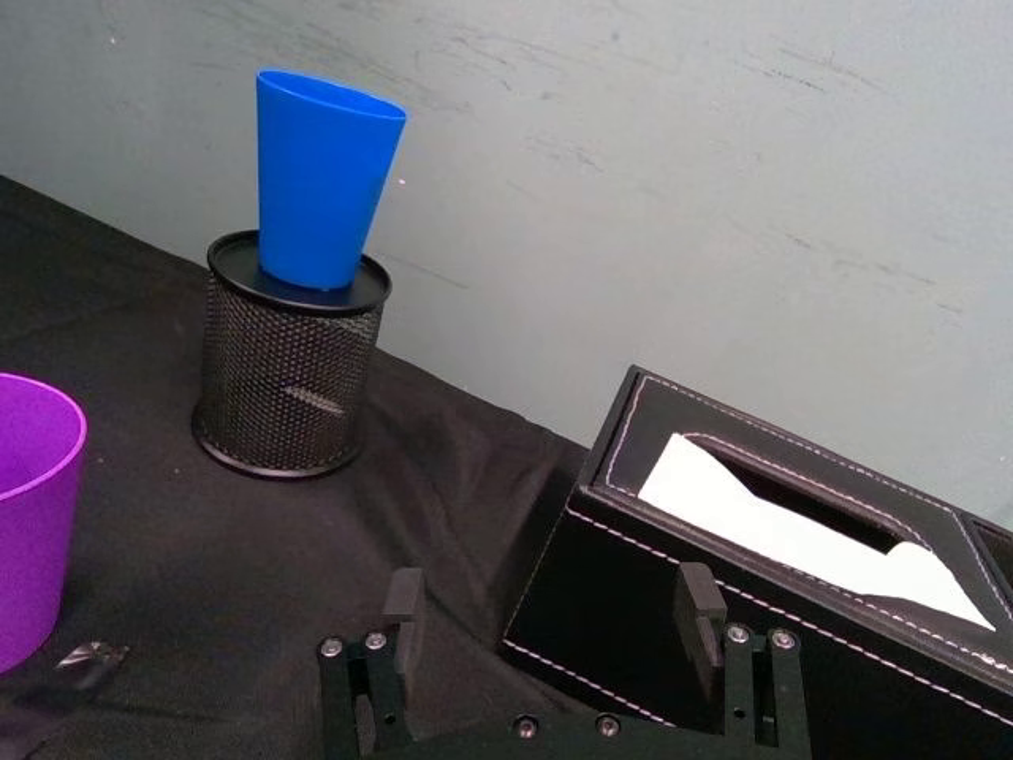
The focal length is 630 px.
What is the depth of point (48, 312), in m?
0.37
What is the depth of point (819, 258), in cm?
61.2
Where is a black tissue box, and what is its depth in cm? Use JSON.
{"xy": [758, 600], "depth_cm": 20.9}
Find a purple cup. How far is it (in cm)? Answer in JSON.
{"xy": [27, 515], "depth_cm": 16.4}
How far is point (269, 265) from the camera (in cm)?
28.3
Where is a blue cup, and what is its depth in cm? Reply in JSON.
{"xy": [323, 174], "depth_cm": 25.4}
